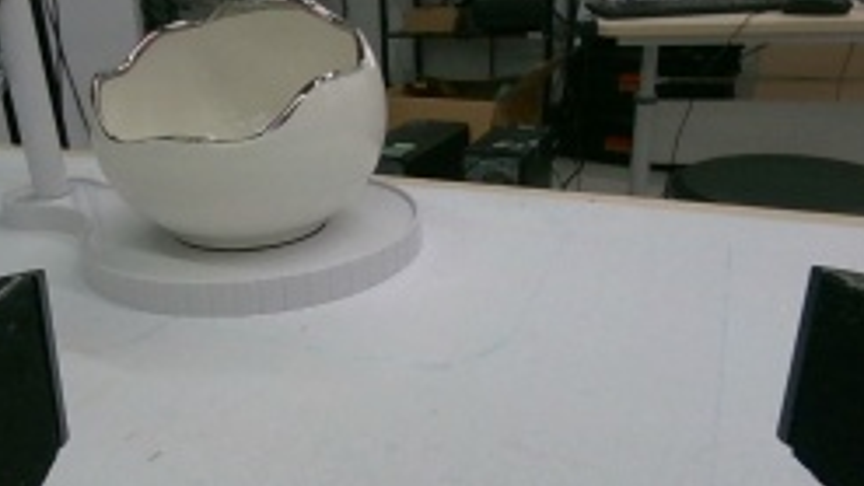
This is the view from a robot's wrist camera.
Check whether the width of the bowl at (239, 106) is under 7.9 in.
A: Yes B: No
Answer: A
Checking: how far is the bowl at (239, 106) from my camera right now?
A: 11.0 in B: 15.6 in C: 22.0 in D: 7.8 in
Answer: B
